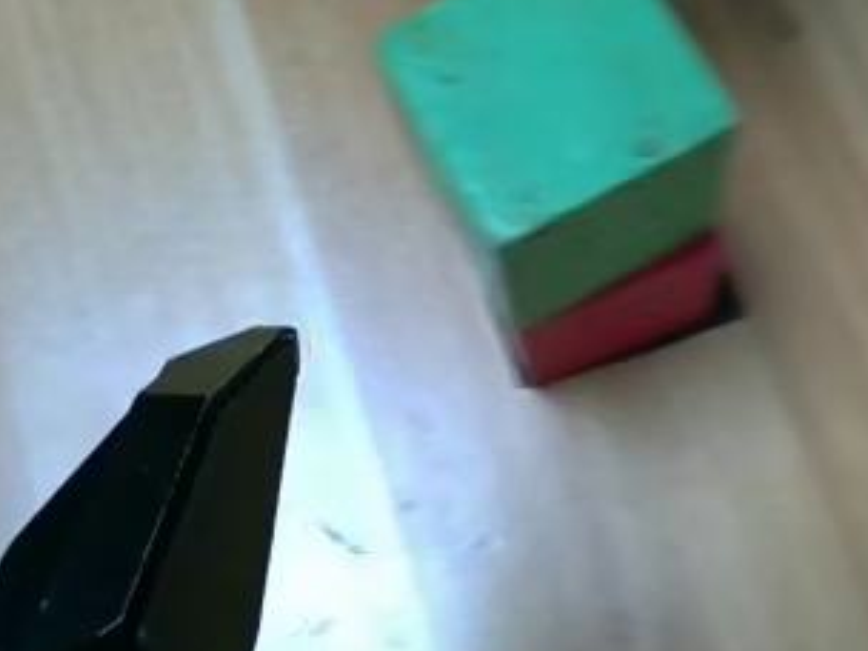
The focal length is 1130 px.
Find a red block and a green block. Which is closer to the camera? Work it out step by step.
Red block: at (672, 295), depth ~ 21.4 cm
Green block: at (572, 118), depth ~ 17.1 cm
Depths: 17.1 < 21.4
Closer: green block
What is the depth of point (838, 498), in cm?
22.4
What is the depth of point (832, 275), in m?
0.241
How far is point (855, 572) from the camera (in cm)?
21.9
